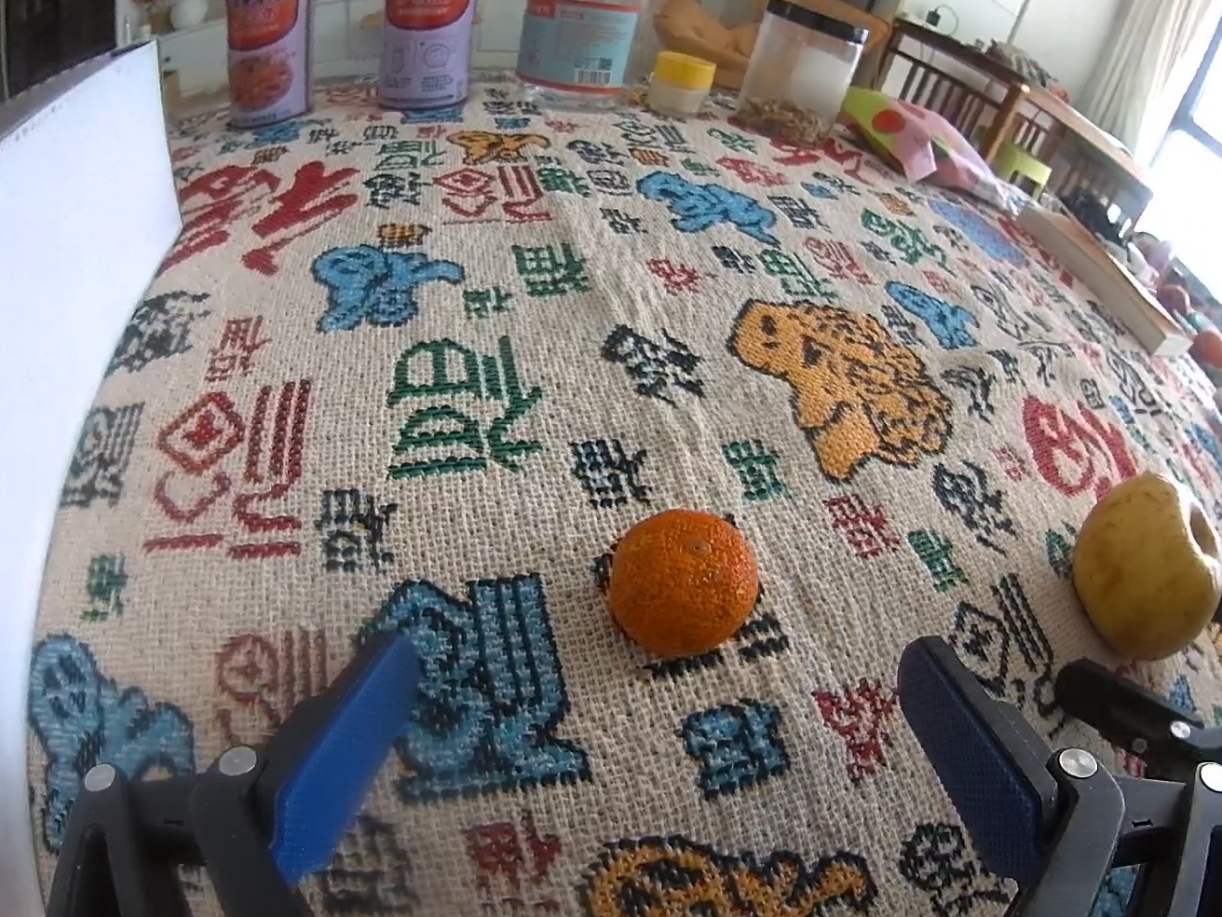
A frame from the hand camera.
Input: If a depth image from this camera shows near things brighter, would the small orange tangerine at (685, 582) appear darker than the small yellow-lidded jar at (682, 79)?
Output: No.
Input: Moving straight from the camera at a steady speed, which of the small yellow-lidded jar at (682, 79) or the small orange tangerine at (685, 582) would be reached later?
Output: The small yellow-lidded jar.
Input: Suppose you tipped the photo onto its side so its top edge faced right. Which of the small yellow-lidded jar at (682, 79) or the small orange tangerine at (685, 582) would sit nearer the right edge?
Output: The small yellow-lidded jar.
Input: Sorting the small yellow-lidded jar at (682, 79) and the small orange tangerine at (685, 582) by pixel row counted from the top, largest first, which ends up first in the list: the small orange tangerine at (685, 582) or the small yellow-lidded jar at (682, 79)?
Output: The small orange tangerine.
